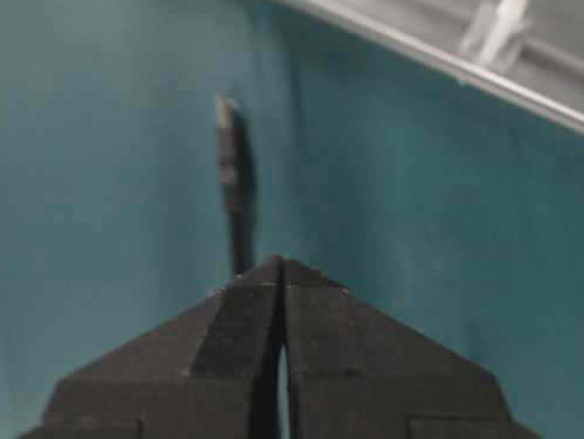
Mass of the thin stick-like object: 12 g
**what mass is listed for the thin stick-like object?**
12 g

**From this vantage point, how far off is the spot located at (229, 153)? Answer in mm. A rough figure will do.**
334

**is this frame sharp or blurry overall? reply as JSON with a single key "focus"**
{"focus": "blurry"}

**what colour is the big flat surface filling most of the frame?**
Teal green

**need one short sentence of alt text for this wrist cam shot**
A dark gripper points toward a thin, stick-like object on a flat surface, with a metallic edge at the top right.

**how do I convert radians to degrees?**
Multiply the radians by 180 and divide by pi.

